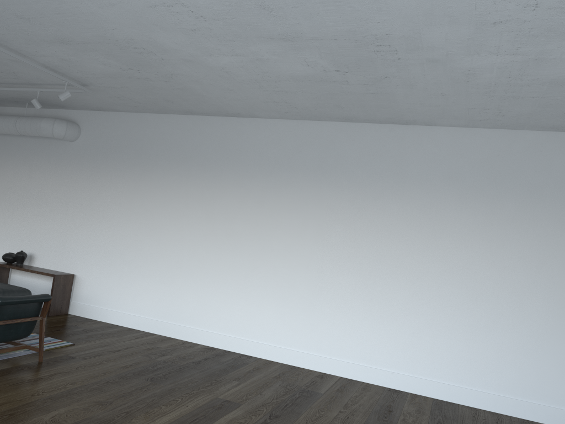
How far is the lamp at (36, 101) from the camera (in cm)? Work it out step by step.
Opposite edges: (38, 90), (41, 107)
Real span ~ 23.9 cm
Span in pixels = sqrt((41 - 38)**2 + (107 - 90)**2) = 17 px
Focal length ~ 490 px
Distance from the camera = focal length * real span / span in pixels = 490 * 23.9 / 17 = 688.9 cm
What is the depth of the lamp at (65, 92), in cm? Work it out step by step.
Opposite edges: (67, 81), (58, 97)
Real span ~ 21.9 cm
Span in pixels = sqrt((67 - 58)**2 + (97 - 81)**2) = 18 px
Distance from the camera = focal length * real span / span in pixels = 490 * 21.9 / 18 = 596.2 cm
